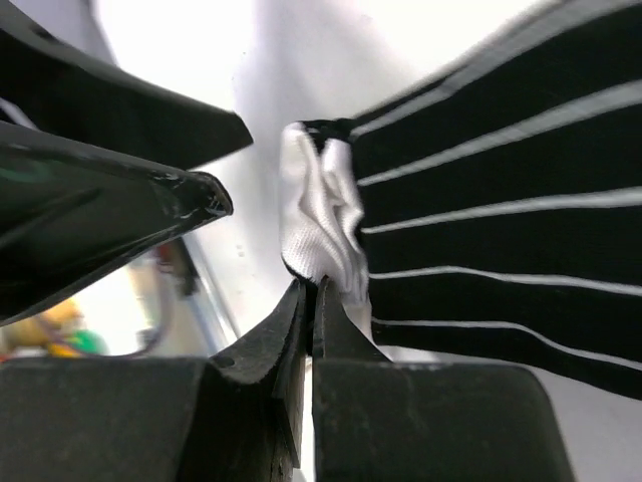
What's the z-distance of the spot at (75,269) from the camera?
(A) 13.0 cm
(B) 6.1 cm
(C) 27.6 cm
(A)

From the camera's point of view, is the spot at (397,148) more than 9 cm away?
(A) No
(B) Yes
(B)

In this picture, how far from the camera is the spot at (304,86)?
(A) 32.9 cm
(B) 67.7 cm
(C) 16.0 cm
(D) 7.8 cm
(C)

Tell me the distance from the viewpoint to the spot at (477,258).
(A) 40.1 cm
(B) 20.3 cm
(C) 10.3 cm
(C)

Which is nearest the camera out of the spot at (468,116) and the spot at (107,53)?
(A) the spot at (107,53)
(B) the spot at (468,116)
(B)

Guess how far the spot at (161,243) is from the lens.
(A) 19.8 cm
(B) 30.5 cm
(C) 12.9 cm
(C)

distance from the spot at (397,148) to the spot at (107,53)?
(A) 48.7 cm
(B) 23.0 cm
(A)

